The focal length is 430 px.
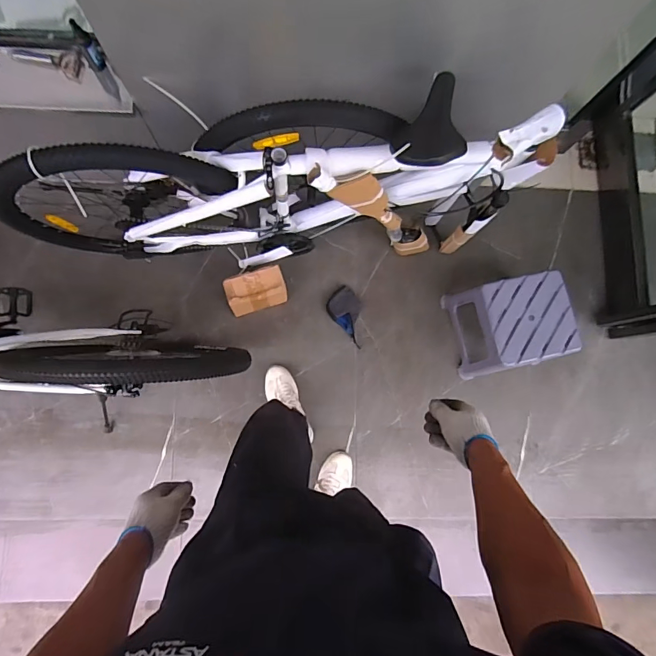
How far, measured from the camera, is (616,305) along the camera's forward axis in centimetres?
148.8

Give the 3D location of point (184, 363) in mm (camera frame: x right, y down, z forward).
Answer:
(-386, 95, 1136)

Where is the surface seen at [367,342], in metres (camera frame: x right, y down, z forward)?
(0.133, 0.051, 1.455)

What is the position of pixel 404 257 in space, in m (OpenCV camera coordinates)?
(0.269, -0.248, 1.519)

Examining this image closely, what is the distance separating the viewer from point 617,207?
59.76 inches

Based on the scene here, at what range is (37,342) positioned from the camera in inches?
40.56

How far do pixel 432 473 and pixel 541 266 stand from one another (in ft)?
2.630

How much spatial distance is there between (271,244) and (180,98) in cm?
43.3

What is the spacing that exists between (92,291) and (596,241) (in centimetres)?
174.8

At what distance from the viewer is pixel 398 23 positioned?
3.433ft

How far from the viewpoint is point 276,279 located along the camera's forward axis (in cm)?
130.6

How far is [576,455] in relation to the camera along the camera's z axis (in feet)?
4.843

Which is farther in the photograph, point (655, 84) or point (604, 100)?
point (604, 100)

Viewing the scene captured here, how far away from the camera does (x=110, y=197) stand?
3.605 feet

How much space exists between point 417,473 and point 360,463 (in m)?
0.190

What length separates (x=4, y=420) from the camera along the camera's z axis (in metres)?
1.329

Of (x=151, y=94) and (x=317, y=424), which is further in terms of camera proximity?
(x=317, y=424)

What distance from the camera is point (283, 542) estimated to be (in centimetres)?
45.7

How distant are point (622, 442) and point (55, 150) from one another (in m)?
1.853

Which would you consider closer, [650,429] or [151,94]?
[151,94]

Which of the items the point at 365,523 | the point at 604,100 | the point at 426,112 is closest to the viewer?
the point at 365,523

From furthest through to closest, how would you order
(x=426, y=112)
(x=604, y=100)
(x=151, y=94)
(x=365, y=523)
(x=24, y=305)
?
1. (x=604, y=100)
2. (x=24, y=305)
3. (x=151, y=94)
4. (x=426, y=112)
5. (x=365, y=523)

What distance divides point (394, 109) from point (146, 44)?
2.098ft
